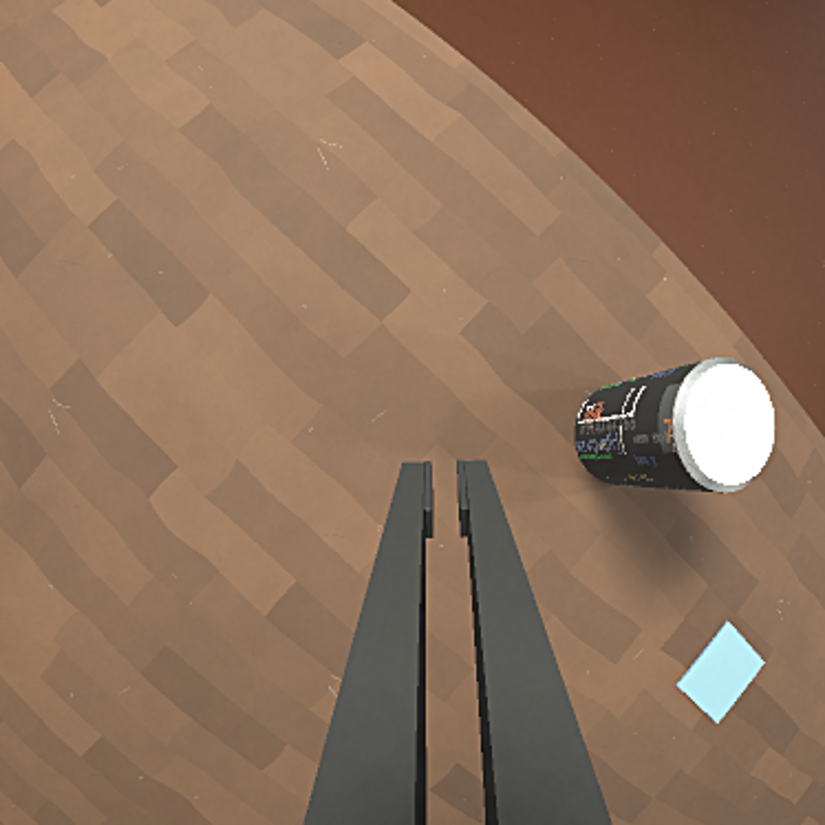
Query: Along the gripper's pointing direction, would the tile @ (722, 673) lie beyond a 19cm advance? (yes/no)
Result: No.
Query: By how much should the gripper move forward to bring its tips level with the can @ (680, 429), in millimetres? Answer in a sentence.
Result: The fingertips would come level with the can @ (680, 429) after a forward move of 106mm.
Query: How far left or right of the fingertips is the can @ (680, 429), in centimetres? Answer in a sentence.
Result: To line the gripper up with the can @ (680, 429), it needs to move 10.9cm right.
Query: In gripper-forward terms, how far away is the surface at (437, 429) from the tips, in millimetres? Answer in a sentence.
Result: The gripper's remaining advance to be level with the surface at (437, 429) is 194mm.
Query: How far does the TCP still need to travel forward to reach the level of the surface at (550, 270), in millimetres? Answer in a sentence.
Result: Projected onto the approach axis, the distance from the fingertips to the surface at (550, 270) comes to 265mm.
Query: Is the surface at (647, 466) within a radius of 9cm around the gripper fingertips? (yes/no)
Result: No.
